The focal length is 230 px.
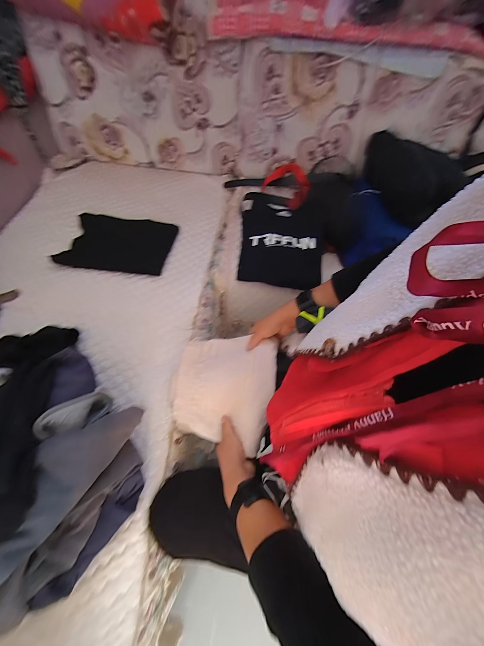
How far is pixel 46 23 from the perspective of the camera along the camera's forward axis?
0.778 m

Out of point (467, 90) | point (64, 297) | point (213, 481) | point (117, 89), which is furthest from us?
point (117, 89)

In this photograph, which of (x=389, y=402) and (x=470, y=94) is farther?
(x=470, y=94)

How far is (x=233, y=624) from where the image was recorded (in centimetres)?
121.3

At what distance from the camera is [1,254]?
2.435ft

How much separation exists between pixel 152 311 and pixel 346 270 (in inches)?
19.68

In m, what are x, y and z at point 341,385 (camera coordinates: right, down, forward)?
(0.091, 0.057, 0.214)

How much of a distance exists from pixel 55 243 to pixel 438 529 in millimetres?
1037

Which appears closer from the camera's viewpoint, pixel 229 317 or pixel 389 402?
pixel 389 402

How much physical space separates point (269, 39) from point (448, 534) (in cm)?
124.6

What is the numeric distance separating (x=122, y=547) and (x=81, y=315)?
1.711ft

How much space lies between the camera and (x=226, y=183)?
96.2cm

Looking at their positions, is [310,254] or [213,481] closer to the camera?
[213,481]

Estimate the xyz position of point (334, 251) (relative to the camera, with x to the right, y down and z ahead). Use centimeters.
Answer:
(31.8, -24.7, 81.1)

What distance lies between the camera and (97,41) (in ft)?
2.572

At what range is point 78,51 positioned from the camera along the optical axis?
808 millimetres

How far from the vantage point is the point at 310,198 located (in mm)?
874

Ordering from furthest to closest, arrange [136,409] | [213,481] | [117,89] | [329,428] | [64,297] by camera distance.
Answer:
1. [117,89]
2. [64,297]
3. [213,481]
4. [136,409]
5. [329,428]

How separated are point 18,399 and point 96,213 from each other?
717 millimetres

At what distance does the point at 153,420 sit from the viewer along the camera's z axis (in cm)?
52.0

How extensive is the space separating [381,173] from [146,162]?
3.024 ft

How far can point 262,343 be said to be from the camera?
0.513 meters

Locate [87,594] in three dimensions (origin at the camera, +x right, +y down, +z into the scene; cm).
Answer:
(-25.4, 44.8, 38.7)
